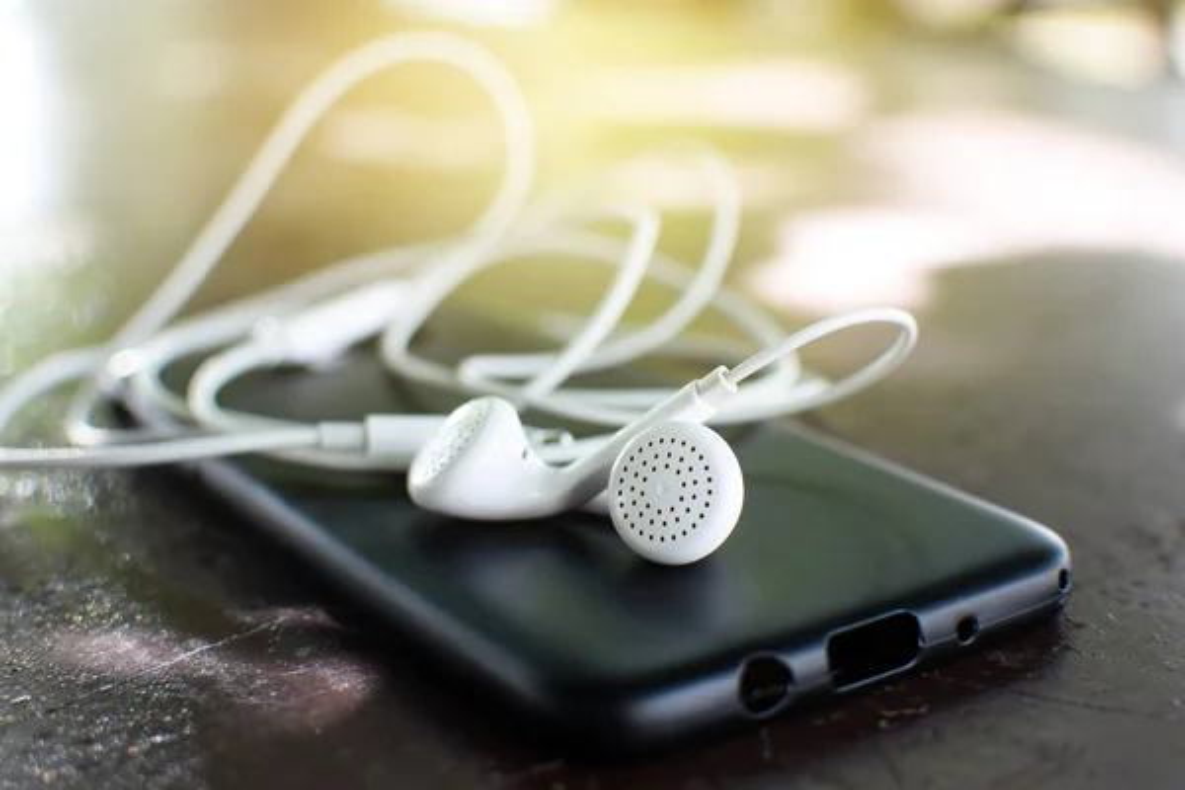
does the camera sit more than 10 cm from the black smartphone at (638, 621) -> yes
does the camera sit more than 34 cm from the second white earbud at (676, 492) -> no
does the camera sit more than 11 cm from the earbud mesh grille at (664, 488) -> yes
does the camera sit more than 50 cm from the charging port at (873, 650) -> no
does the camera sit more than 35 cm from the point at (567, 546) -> no
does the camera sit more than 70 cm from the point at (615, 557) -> no
